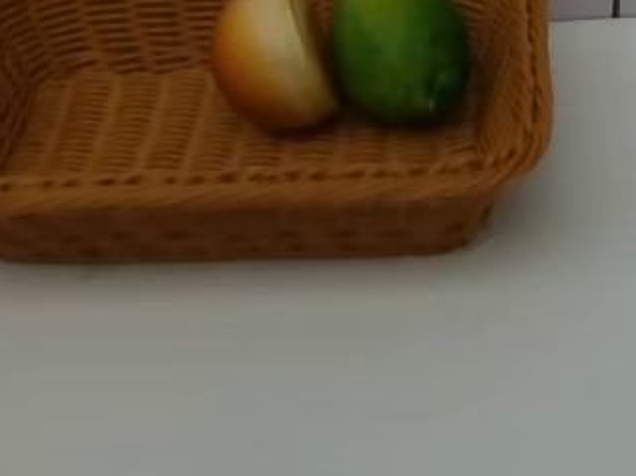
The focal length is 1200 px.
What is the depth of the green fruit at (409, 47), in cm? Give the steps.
True size ~ 6.1 cm
Endpoints: (332, 47), (468, 47)
Size in the image = 468 - 332 = 136 px
Distance = focal length * true size / size in the image = 1200 * 6.1 / 136 = 53.8 cm
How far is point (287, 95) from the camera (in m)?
0.528
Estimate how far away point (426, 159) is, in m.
0.544
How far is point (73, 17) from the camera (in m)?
0.591
